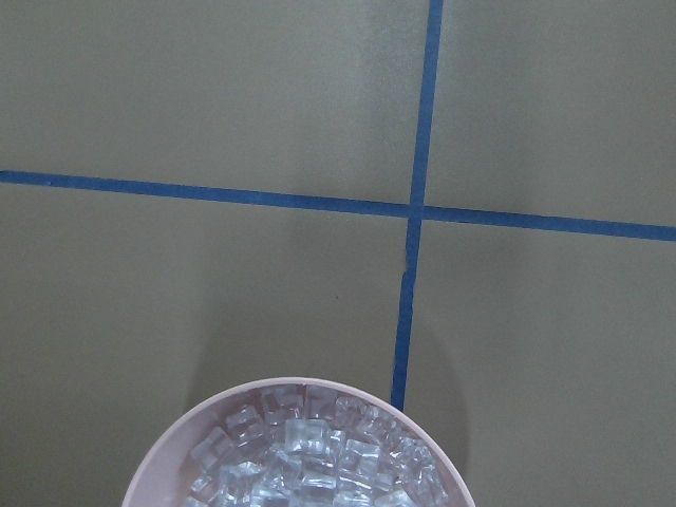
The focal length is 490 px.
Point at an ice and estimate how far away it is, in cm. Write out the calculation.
Location: (306, 433)
Opposite edges: (285, 437), (326, 437)
Apparent span = 326 - 285 = 41 px
True span: about 2.4 cm
Depth = focal length * true span / apparent span = 490 * 2.4 / 41 = 28.7 cm
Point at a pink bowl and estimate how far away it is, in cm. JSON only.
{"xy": [163, 477], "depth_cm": 29.1}
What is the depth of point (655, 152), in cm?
34.9
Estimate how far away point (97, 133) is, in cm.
38.8
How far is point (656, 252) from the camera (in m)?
0.34
